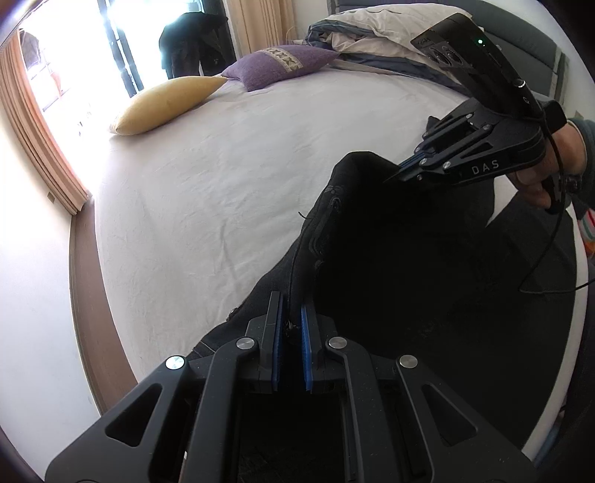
Prompt: Is the point at column 257, row 375 more distant from the camera than 3 cm? Reply YES or NO.
Response: YES

Prompt: Is the purple pillow at column 279, row 64 more distant from the camera than 30 cm? Reply YES or NO.
Response: YES

Prompt: Is the point at column 266, row 381 more distant from the camera than 3.8 cm? Reply YES or NO.
Response: YES

Prompt: Is the point at column 322, row 355 more distant from the camera than 3 cm? Reply YES or NO.
Response: YES

Prompt: Is the point at column 199, row 386 more distant from the camera than 4 cm? Reply YES or NO.
Response: YES

